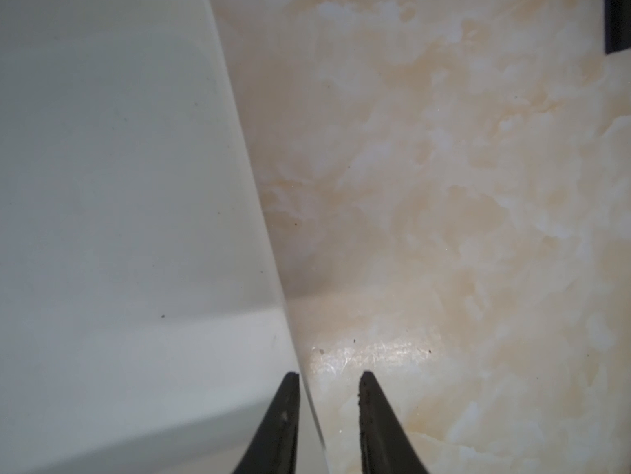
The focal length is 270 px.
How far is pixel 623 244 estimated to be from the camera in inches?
5.26

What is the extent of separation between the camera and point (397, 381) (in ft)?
0.448

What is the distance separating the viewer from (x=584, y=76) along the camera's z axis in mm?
116

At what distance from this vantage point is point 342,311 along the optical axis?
0.127 metres

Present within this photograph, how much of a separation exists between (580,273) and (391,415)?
135mm

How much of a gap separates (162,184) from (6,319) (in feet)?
0.257

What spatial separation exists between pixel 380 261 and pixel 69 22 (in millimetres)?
141

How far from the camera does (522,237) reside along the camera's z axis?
0.128 m

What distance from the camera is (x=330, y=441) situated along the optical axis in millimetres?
139

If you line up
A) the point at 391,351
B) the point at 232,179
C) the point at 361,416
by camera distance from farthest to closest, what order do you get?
the point at 391,351 → the point at 232,179 → the point at 361,416

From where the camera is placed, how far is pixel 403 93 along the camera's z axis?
0.111 metres

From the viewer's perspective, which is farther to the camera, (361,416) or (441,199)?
(441,199)

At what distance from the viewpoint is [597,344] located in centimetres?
14.4

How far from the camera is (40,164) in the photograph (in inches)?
4.13

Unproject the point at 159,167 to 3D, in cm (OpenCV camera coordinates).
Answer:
(-5.9, -2.5, 10.9)

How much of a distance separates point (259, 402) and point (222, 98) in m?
0.125

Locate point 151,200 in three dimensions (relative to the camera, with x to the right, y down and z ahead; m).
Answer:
(-0.063, -0.013, 0.110)

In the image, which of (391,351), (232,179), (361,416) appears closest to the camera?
(361,416)

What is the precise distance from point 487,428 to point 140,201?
201mm

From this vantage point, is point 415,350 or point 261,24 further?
point 415,350

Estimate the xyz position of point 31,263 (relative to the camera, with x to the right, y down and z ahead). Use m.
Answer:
(-0.108, 0.009, 0.111)

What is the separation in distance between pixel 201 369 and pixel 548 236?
17.4cm
